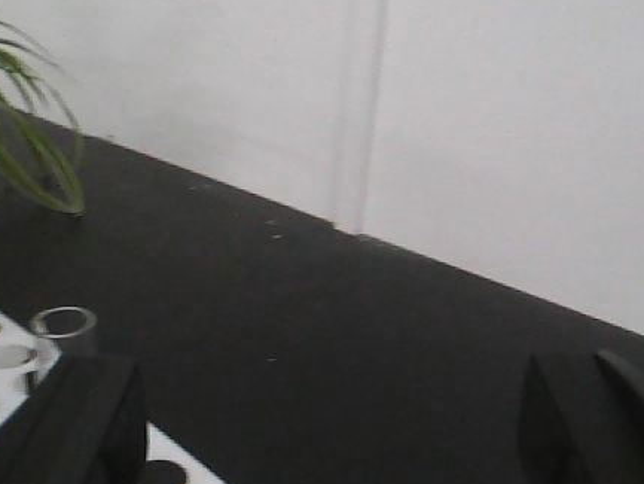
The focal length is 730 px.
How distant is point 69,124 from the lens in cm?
106.2

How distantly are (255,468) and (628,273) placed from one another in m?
0.400

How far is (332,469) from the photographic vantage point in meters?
0.458

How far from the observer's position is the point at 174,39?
910mm

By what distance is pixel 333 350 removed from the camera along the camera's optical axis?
0.585 meters

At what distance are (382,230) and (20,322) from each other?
38.8 centimetres

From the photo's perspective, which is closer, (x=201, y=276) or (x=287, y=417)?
(x=287, y=417)

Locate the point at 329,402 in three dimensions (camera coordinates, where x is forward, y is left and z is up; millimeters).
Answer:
(520, -5, -112)

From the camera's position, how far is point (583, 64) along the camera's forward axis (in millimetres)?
641

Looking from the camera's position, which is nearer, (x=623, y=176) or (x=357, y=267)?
(x=623, y=176)

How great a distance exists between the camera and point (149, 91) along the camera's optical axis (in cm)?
95.9

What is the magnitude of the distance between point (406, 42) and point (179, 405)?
1.407 ft

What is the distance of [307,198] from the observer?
85.7 cm

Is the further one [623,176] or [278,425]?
[623,176]

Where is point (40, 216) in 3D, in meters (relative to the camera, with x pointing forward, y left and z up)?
(0.764, 0.288, 0.026)

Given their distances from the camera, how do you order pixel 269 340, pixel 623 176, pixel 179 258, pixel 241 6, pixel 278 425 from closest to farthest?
pixel 278 425
pixel 269 340
pixel 623 176
pixel 179 258
pixel 241 6

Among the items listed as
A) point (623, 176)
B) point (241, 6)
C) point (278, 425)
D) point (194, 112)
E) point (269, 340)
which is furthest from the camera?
point (194, 112)

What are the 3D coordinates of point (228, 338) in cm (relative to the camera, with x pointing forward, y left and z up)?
(58.2, 7.3, -7.6)

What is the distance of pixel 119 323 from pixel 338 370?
0.176 meters

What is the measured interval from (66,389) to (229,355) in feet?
1.522

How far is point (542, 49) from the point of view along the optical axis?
65.8 centimetres

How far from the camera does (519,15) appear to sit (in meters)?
0.662

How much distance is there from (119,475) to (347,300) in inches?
22.42
